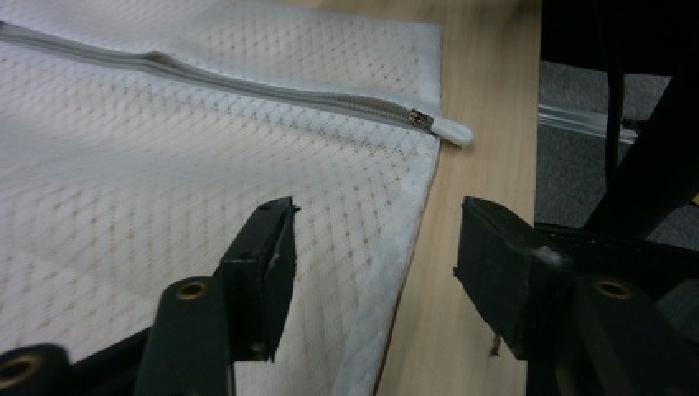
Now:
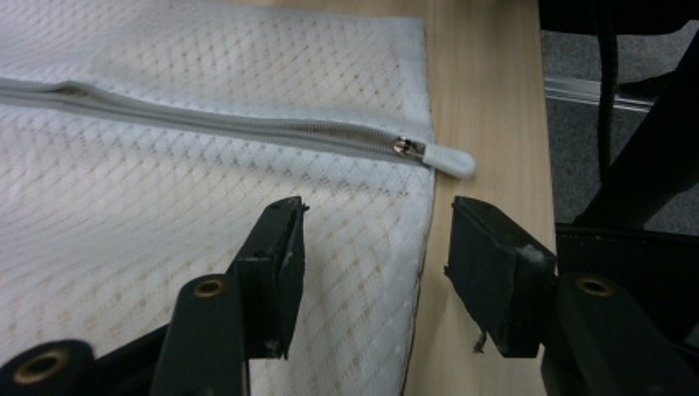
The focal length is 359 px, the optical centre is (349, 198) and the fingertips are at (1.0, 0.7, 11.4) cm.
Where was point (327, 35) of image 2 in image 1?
[360, 33]
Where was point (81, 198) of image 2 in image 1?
[157, 139]
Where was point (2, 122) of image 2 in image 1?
[102, 79]
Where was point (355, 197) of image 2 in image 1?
[374, 153]
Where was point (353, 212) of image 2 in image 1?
[372, 163]
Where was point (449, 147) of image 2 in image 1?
[453, 121]
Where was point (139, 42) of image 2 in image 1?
[209, 27]
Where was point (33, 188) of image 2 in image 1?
[121, 129]
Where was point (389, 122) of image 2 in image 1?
[406, 100]
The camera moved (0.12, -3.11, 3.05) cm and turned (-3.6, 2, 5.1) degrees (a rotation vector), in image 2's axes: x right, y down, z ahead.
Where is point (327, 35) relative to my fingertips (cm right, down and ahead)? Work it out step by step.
Match in image 1: (360, 33)
Lens distortion: small
With the camera's turn undone = (360, 33) rotated by (3.6, -2, -5.1) degrees = (331, 5)
Disparity in y = 5 - 35 = -30 px
Pixels from centre = 5 - 198 = -193 px
Depth = (focal length * move down - pixels from centre * move ahead) / disparity = (359 * (-3.11) - (-193) * 3.05) / (-30) = (-1116.49 - (-588.65)) / (-30) = -527.84 / (-30) = 17.6 cm
Right of the camera = (x - centre x) * depth / focal length = (327 - 349) * 17.6 / 359 = -1.1 cm
Down from the camera = (y - centre y) * depth / focal length = (35 - 198) * 17.6 / 359 = -8.0 cm
Offset = (right, down, depth) - fingertips = (-1.1, -8.0, 17.6) - (1.0, 0.7, 11.4) = (-2.1, -8.7, 6.2) cm
If I closed now, would that point be between the fingertips? no
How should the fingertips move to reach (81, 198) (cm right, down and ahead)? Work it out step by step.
Match in image 1: (157, 139)
Lens distortion: small
With the camera's turn undone = (157, 139) rotated by (3.6, -2, -5.1) degrees = (133, 133)
Disparity in y = 133 - 198 = -65 px
Pixels from centre = 133 - 198 = -65 px
Depth = (focal length * move down - pixels from centre * move ahead) / disparity = (359 * (-3.11) - (-65) * 3.05) / (-65) = (-1116.49 - (-198.25)) / (-65) = -918.24 / (-65) = 14.1 cm
Right of the camera = (x - centre x) * depth / focal length = (81 - 349) * 14.1 / 359 = -10.5 cm
Down from the camera = (y - centre y) * depth / focal length = (198 - 198) * 14.1 / 359 = 0.0 cm
Offset = (right, down, depth) - fingertips = (-10.5, 0.0, 14.1) - (1.0, 0.7, 11.4) = (-11.5, -0.7, 2.7) cm
If I closed now, would that point be between the fingertips? no
